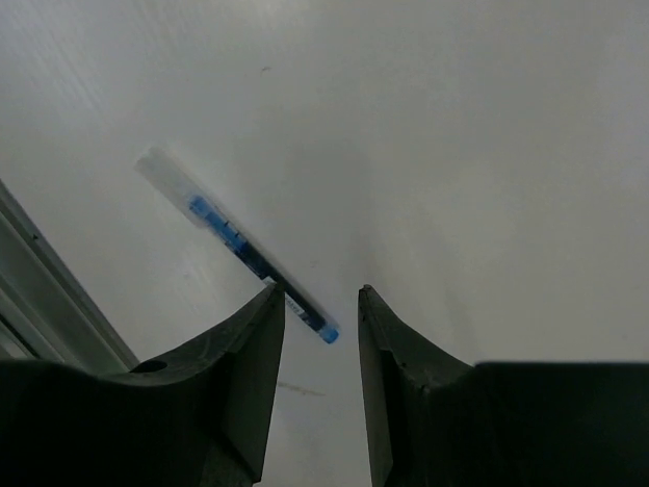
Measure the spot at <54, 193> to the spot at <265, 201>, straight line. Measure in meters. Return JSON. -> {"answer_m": 0.101}
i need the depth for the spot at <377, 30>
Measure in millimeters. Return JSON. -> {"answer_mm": 182}
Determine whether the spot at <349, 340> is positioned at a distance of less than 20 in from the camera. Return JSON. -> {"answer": true}
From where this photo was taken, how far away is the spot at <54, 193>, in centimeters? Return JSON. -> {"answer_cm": 19.9}
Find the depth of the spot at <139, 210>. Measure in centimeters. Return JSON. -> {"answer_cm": 20.5}
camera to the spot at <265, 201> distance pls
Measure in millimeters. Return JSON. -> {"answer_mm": 208}
